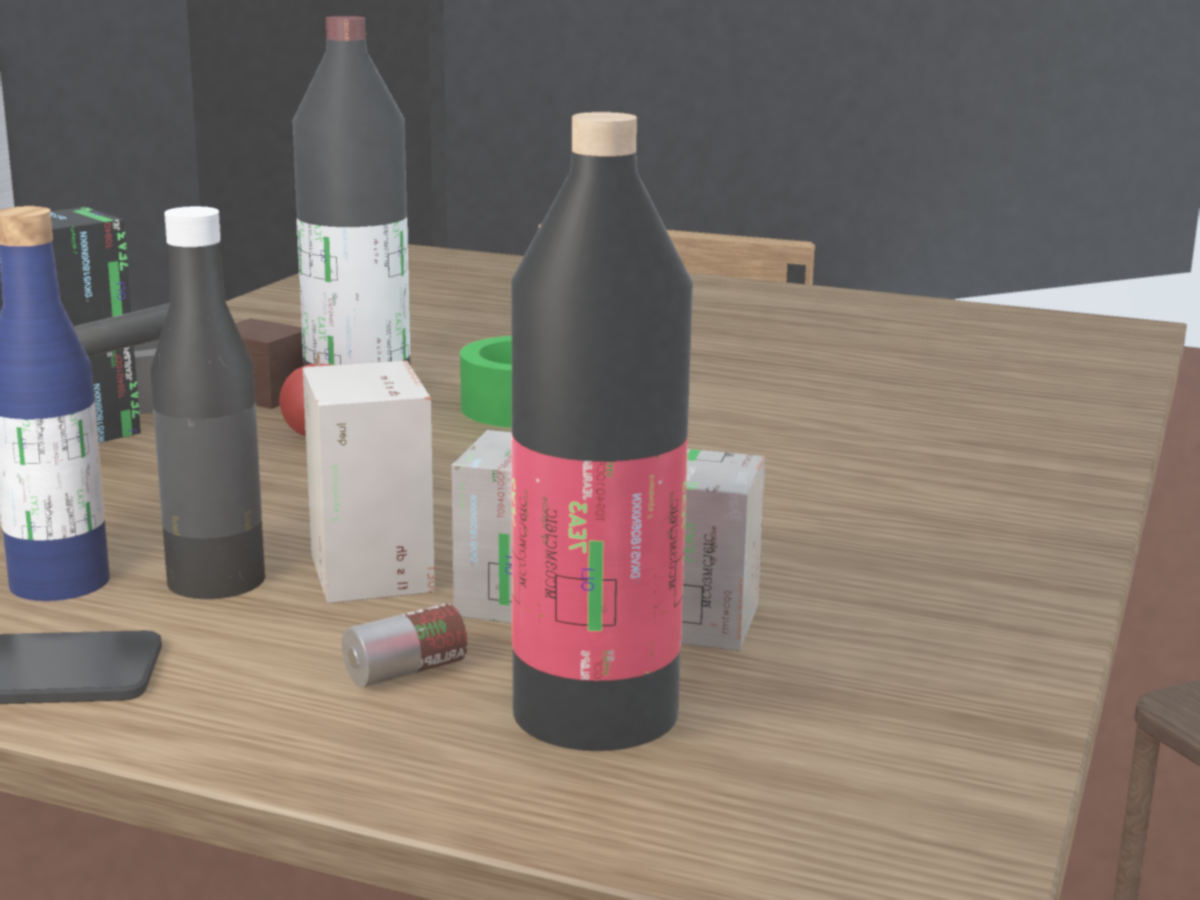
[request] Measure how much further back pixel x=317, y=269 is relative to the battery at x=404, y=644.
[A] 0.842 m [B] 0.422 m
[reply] B
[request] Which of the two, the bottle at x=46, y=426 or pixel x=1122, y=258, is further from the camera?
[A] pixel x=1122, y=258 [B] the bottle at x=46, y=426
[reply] A
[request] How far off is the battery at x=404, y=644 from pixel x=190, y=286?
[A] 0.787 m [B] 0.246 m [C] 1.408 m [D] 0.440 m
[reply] B
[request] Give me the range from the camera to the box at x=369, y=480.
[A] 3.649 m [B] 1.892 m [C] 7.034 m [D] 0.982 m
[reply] D
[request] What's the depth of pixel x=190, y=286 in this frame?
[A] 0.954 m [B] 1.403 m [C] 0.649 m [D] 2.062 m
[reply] A
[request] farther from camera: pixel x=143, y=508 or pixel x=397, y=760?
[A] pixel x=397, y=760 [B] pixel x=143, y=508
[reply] B
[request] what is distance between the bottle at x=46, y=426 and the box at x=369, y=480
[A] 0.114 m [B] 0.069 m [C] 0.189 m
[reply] C
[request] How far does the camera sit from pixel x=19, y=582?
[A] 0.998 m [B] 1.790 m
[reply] A
